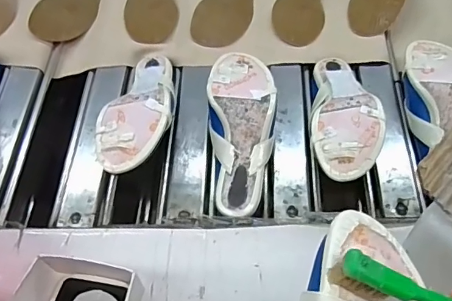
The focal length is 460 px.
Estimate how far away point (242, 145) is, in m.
0.559
